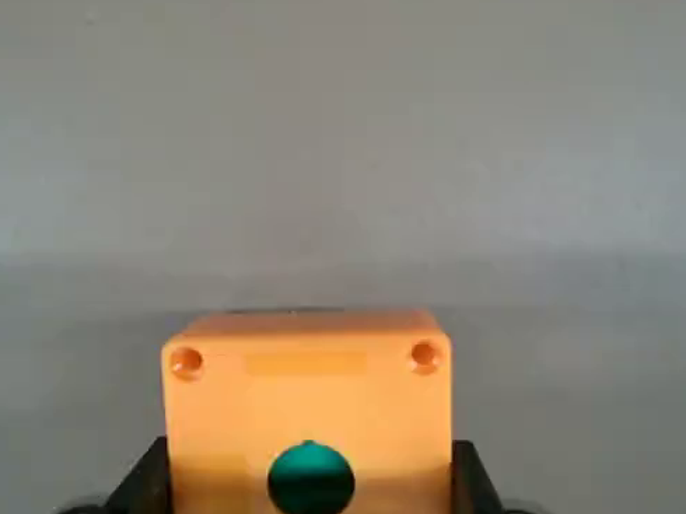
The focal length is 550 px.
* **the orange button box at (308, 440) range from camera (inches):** 5.2
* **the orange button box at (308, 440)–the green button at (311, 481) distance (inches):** 0.5
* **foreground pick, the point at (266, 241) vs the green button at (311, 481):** green button at (311, 481)
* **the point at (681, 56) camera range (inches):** 8.8
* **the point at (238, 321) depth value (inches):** 6.7
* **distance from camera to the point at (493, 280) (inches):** 8.6
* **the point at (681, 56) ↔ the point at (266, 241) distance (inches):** 7.3
